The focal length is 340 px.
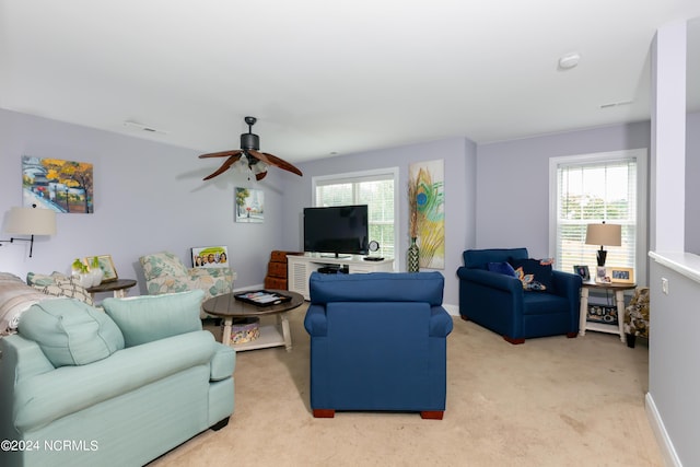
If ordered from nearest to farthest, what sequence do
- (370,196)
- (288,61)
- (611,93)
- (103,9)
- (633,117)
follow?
(103,9), (288,61), (611,93), (633,117), (370,196)

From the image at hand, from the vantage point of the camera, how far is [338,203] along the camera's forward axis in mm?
5641

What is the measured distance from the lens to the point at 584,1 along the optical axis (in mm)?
1789

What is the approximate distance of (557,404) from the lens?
2262 millimetres

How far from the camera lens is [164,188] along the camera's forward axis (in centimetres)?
466

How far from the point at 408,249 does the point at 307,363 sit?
7.95 feet

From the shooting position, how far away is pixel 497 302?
360 cm

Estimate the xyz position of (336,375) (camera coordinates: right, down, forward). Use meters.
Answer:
(-0.08, 0.86, 2.04)

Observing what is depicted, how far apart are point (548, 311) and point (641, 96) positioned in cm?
215

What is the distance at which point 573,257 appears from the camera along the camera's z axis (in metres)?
4.20

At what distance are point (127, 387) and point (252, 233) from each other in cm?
440

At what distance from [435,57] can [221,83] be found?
5.57 feet

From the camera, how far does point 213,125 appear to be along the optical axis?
12.7ft

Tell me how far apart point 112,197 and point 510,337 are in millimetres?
4816

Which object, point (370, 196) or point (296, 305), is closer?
point (296, 305)

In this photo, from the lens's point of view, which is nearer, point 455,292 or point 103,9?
point 103,9

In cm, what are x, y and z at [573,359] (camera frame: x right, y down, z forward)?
(199, 112, 300)

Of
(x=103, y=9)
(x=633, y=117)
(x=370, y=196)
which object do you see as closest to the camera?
(x=103, y=9)

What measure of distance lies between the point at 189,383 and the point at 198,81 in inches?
88.7

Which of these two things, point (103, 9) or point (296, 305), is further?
point (296, 305)

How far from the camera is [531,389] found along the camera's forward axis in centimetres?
246

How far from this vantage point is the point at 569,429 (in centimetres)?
199

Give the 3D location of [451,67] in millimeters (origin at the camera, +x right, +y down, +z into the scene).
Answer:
(752, -1235, 2510)
